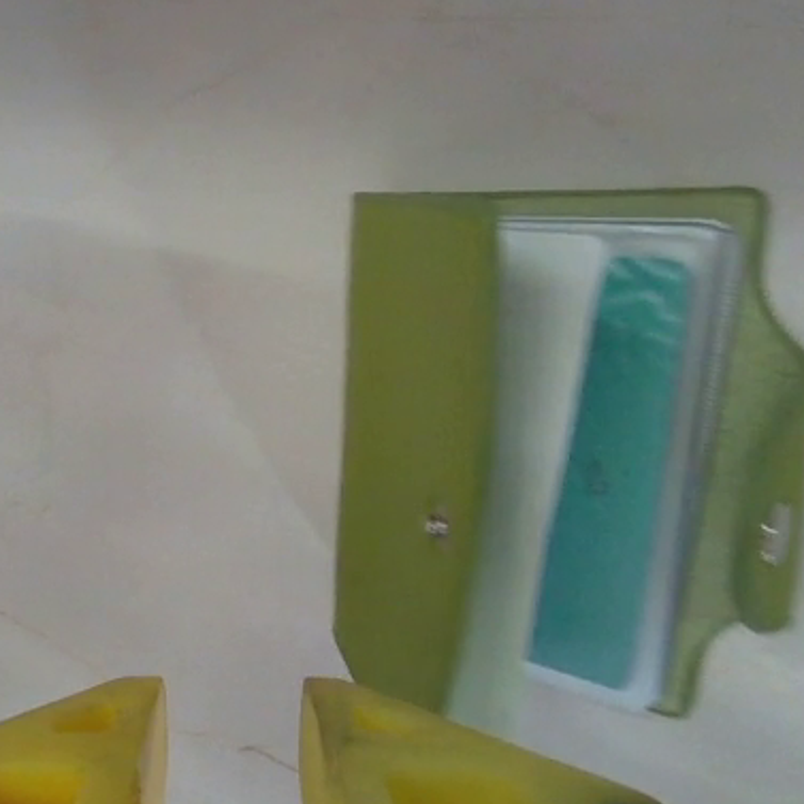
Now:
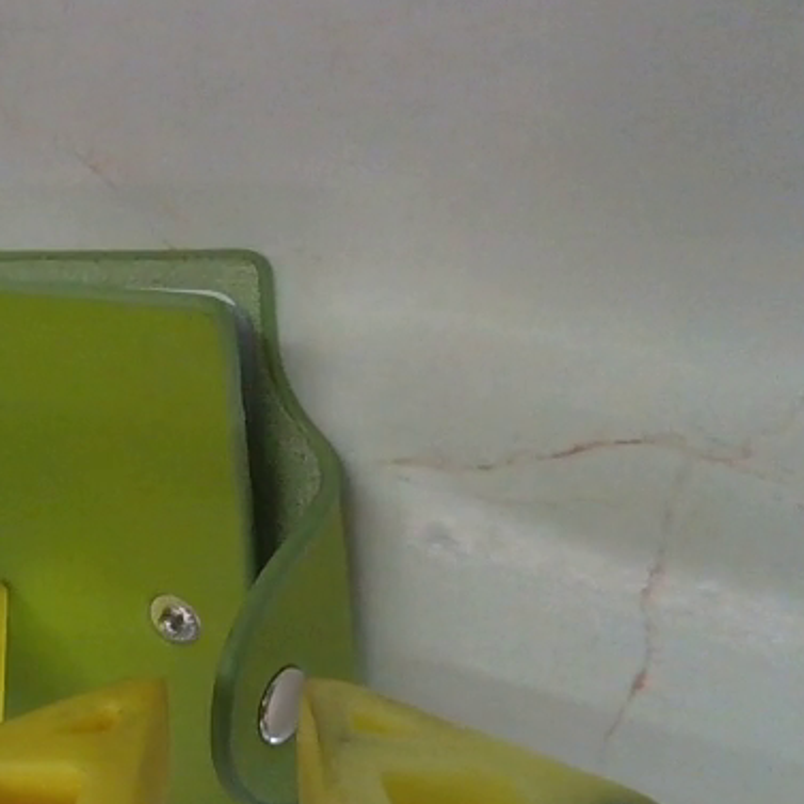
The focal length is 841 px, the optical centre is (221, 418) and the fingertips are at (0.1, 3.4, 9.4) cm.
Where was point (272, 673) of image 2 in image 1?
[760, 514]
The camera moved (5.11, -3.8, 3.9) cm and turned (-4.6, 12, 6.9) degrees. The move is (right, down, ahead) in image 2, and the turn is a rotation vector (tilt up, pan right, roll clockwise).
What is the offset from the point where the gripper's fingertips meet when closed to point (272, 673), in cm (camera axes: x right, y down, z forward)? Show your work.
Same point in image 1: (760, 514)
Lens distortion: small
With the camera's turn undone = (760, 514) rotated by (4.6, -12, -6.9) degrees = (540, 391)
Parallax in y = 391 - 673 = -282 px
Pixels from centre = 391 - 418 = -27 px
Depth = (focal length * move down - pixels from centre * move ahead) / parallax = (841 * (-3.8) - (-27) * 3.9) / (-282) = (-3195.8 - (-105.3)) / (-282) = -3090.5 / (-282) = 11.0 cm
Right of the camera = (x - centre x) * depth / focal length = (272 - 221) * 11.0 / 841 = 0.7 cm
Down from the camera = (y - centre y) * depth / focal length = (673 - 418) * 11.0 / 841 = 3.3 cm
From the fingertips = (right, down, depth) - fingertips = (0.7, 3.3, 11.0) - (0.1, 3.4, 9.4) = (0.6, -0.1, 1.6) cm
Would closing now pinch that exact spot? maybe
